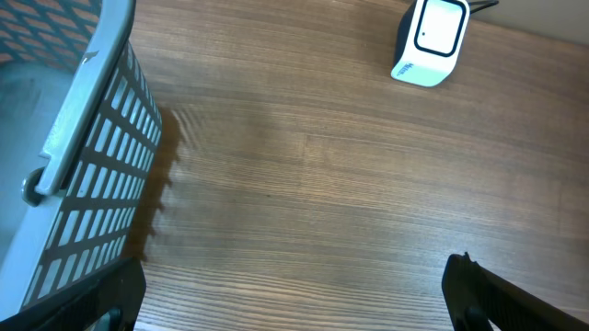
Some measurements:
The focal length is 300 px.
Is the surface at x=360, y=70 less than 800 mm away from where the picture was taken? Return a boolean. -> true
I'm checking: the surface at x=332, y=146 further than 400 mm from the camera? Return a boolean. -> true
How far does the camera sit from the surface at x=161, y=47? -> approx. 461 mm
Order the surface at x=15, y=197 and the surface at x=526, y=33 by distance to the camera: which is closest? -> the surface at x=15, y=197
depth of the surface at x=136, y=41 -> approx. 456 mm
